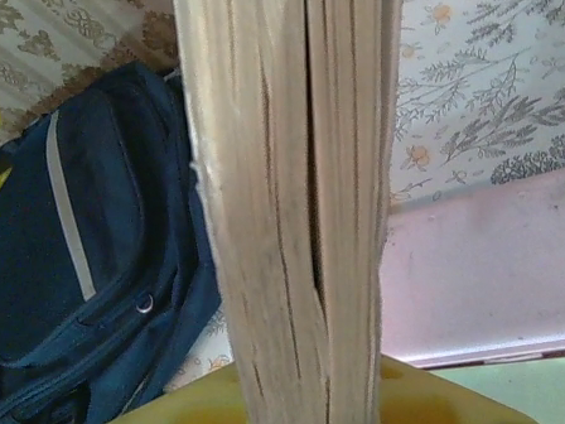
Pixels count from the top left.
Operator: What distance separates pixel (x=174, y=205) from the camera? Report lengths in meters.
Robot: 0.355 meters
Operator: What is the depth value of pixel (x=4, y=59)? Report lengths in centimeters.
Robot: 60.5 centimeters
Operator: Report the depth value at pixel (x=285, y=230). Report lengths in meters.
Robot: 0.051 meters
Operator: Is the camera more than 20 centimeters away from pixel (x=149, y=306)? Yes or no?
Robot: yes
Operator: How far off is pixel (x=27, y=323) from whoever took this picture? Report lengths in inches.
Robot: 14.6 inches
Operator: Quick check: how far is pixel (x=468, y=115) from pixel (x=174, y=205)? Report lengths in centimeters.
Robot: 21.4 centimeters
